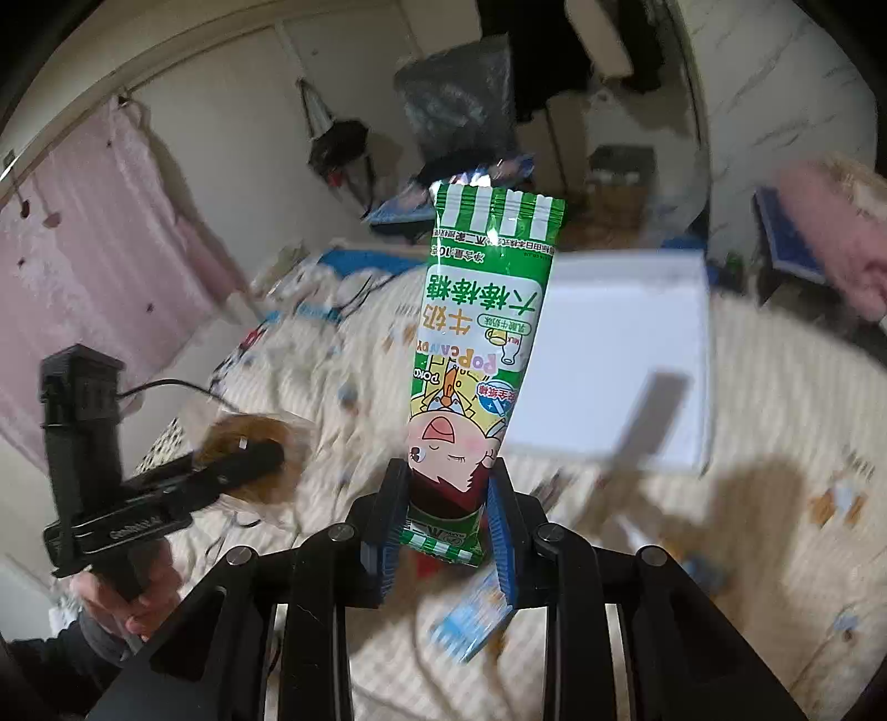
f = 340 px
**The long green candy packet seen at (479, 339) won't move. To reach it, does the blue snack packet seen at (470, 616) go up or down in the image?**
up

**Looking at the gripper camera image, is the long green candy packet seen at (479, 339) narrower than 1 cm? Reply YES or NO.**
NO

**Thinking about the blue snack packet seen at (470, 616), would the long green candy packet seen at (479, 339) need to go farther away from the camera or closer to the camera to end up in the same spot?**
farther

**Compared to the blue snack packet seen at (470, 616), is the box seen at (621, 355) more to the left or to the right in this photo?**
right

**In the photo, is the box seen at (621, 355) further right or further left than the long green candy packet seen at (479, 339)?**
right

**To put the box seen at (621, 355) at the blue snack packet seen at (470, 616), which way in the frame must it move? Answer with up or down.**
down

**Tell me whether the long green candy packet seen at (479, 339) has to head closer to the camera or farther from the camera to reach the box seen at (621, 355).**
farther

